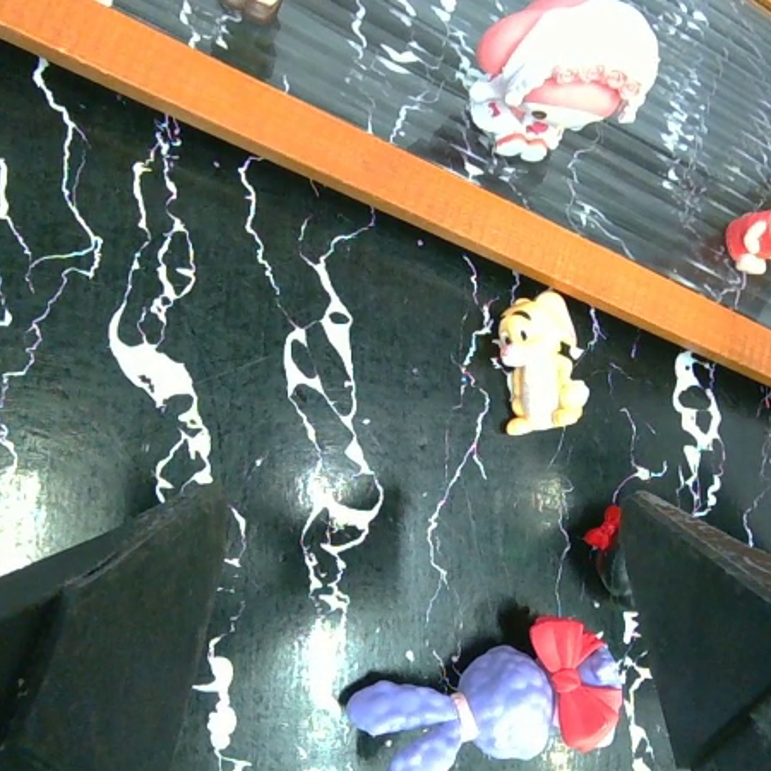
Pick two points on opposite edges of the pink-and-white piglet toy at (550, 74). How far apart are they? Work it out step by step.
Physical size ≈ 6.4 cm
Opposite edges: (469, 109), (652, 31)
Apparent size = √((652 − 469)² + (109 − 31)²) = 199 px
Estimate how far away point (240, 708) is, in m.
0.212
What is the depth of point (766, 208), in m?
0.313
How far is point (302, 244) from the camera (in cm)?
23.3
